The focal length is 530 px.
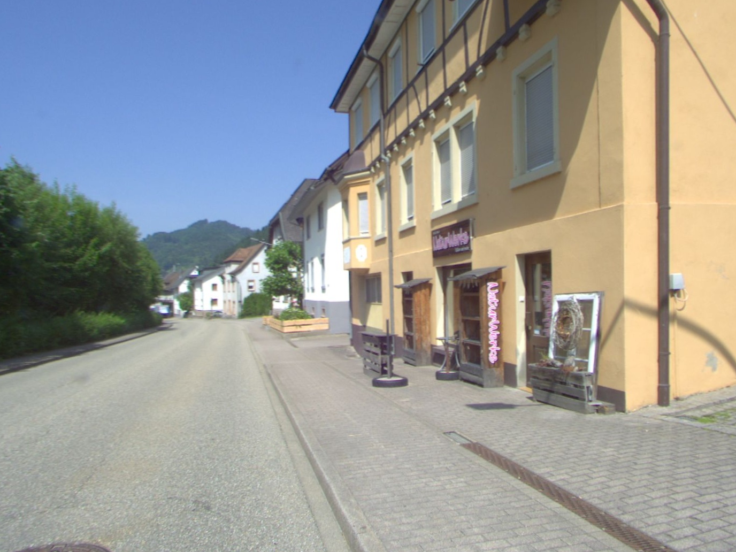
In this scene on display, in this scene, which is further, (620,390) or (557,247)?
(557,247)

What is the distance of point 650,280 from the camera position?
622 cm

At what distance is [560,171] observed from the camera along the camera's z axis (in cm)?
741

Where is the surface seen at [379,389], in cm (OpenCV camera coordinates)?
(19, 188, 899)

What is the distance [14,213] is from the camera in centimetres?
1925

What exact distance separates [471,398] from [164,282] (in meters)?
75.2

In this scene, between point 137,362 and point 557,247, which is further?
point 137,362

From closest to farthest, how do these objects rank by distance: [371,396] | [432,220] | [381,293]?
[371,396], [432,220], [381,293]

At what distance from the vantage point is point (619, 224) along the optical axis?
6.31 meters

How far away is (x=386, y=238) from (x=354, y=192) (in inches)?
114

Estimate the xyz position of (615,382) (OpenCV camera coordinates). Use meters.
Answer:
(2.94, 1.22, 6.33)

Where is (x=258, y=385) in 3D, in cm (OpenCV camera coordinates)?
(-233, 224, 1093)

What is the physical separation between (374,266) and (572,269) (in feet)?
33.8

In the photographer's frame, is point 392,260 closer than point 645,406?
No

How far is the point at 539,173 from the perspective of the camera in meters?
7.88

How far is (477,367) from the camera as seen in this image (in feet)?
30.2

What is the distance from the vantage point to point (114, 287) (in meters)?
41.4

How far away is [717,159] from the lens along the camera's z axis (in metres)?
6.58

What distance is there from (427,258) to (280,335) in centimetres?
1681

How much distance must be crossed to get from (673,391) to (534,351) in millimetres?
2384

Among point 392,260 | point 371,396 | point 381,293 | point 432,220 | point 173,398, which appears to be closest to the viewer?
point 371,396

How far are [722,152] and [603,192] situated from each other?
1460 mm

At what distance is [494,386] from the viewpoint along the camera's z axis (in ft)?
28.1
